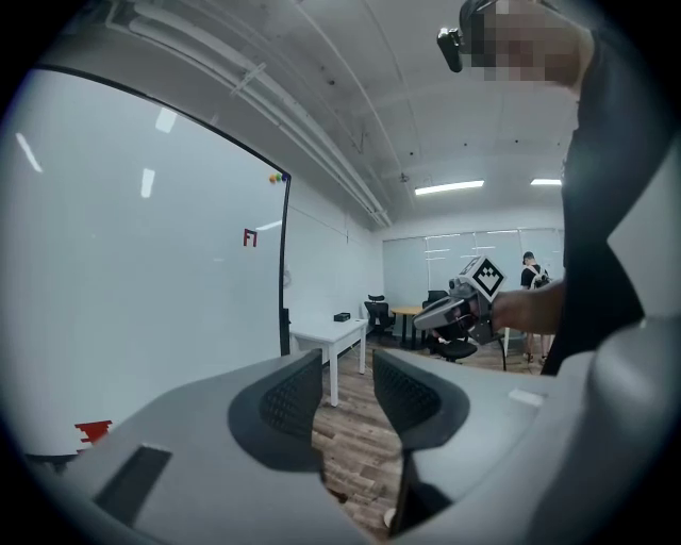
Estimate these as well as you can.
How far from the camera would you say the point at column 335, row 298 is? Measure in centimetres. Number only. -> 255.4
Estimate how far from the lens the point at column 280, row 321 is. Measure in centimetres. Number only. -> 58.5
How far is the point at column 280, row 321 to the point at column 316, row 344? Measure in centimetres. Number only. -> 163.9
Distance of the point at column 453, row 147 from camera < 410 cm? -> Yep
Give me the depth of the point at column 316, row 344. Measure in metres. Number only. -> 2.028
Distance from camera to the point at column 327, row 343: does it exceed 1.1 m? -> Yep
